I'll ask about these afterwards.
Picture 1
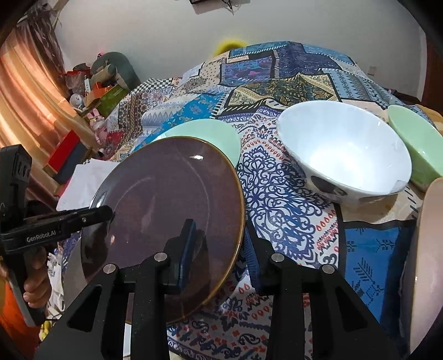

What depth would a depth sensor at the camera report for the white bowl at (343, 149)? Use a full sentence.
Measured from the camera, the white bowl at (343, 149) is 6.1 inches away.
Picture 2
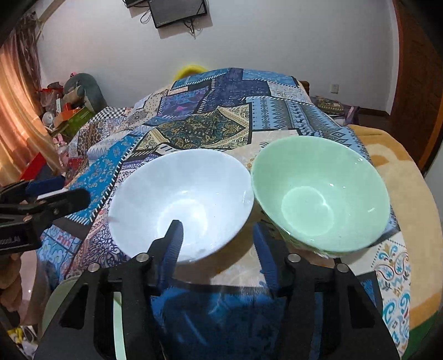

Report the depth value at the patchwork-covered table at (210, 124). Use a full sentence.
In camera coordinates, the patchwork-covered table at (210, 124) has a depth of 14.3 inches.
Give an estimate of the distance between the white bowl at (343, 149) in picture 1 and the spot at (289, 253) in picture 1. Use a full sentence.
Measured point to point, the white bowl at (343, 149) in picture 1 and the spot at (289, 253) in picture 1 are 5.3 inches apart.
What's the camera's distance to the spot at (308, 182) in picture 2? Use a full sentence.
Relative to the camera, the spot at (308, 182) in picture 2 sits at a depth of 7.2 inches.
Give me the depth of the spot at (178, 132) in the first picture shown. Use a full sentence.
Seen from the camera, the spot at (178, 132) in the first picture shown lies at a depth of 11.1 inches.
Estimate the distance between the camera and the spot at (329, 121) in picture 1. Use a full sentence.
Measured from the camera, the spot at (329, 121) in picture 1 is 6.2 inches away.
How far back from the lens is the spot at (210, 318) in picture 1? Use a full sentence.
Looking through the camera, the spot at (210, 318) in picture 1 is about 4.0 inches away.
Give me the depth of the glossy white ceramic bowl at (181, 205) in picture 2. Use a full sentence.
The distance from the camera to the glossy white ceramic bowl at (181, 205) in picture 2 is 7.8 inches.
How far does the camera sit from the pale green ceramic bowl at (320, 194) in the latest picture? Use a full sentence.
In camera coordinates, the pale green ceramic bowl at (320, 194) in the latest picture has a depth of 6.7 inches.
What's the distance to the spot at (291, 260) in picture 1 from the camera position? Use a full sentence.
The spot at (291, 260) in picture 1 has a depth from the camera of 2.8 inches.
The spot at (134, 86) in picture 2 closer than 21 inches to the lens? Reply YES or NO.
NO.
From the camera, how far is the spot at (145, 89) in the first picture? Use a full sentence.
Seen from the camera, the spot at (145, 89) in the first picture lies at a depth of 28.0 inches.
